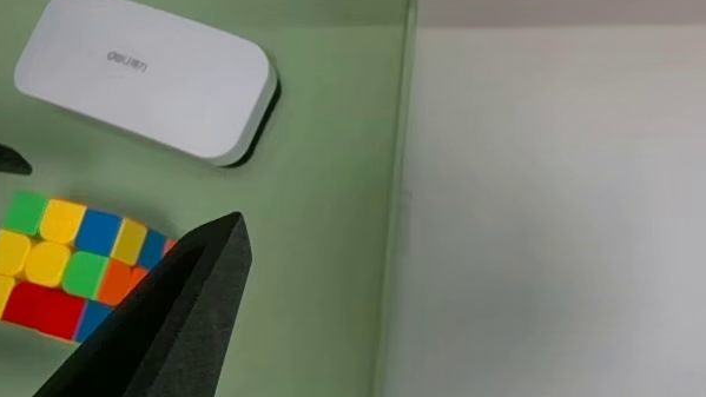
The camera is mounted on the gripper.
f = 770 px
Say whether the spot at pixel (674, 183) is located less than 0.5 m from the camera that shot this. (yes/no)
yes
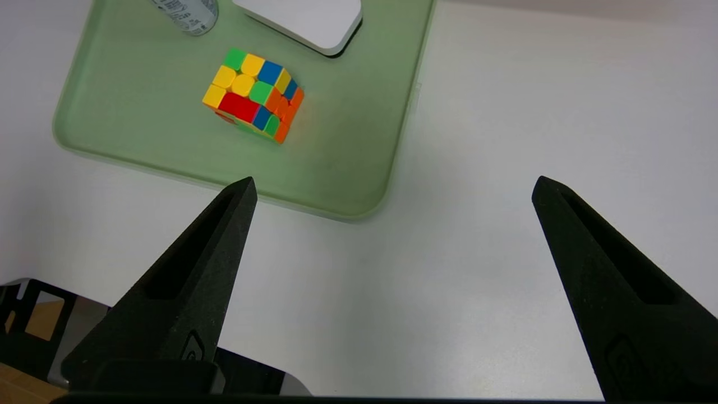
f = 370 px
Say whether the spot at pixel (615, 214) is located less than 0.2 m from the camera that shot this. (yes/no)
no
